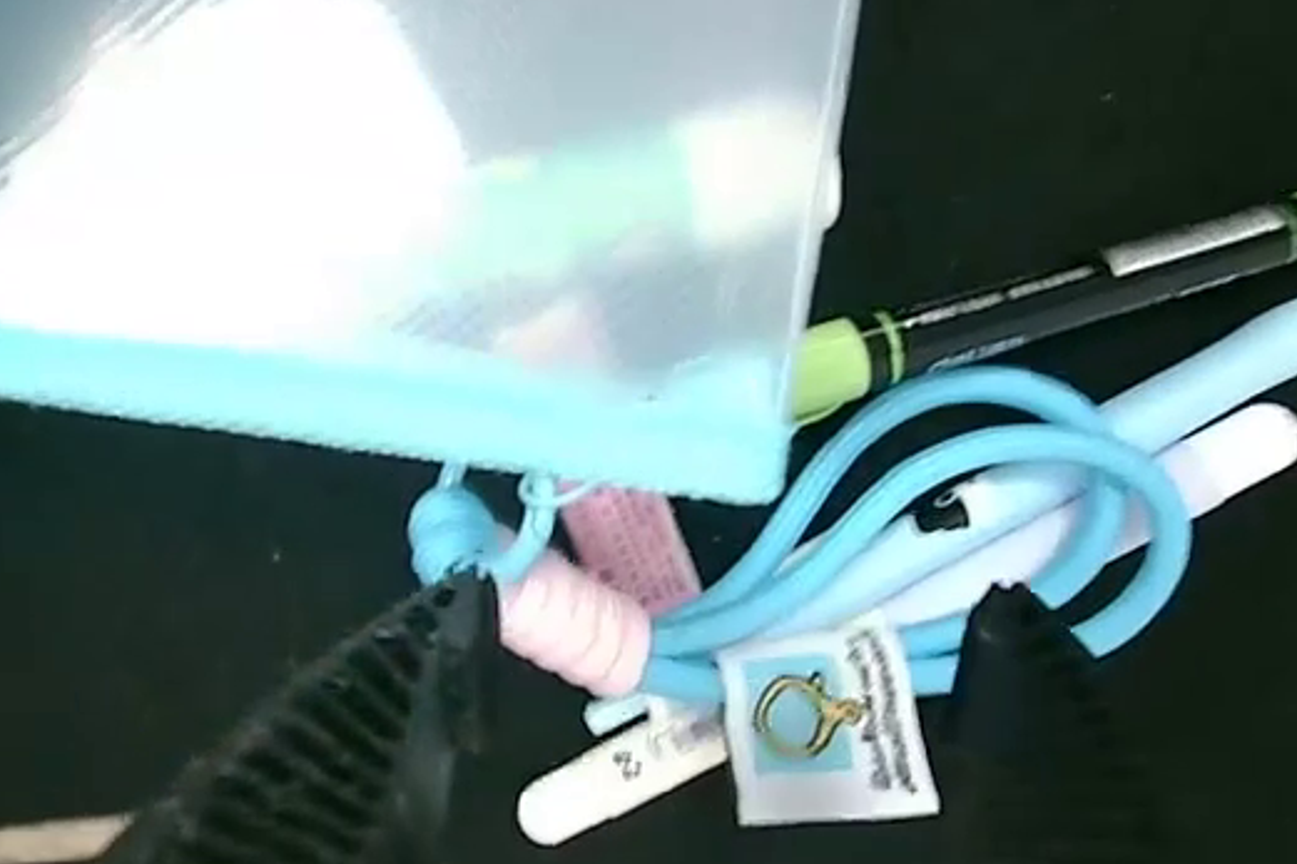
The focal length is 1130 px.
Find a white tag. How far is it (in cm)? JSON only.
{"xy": [832, 690], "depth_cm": 18.2}
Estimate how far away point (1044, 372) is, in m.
0.188
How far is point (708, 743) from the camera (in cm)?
19.0
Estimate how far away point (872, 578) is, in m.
0.187
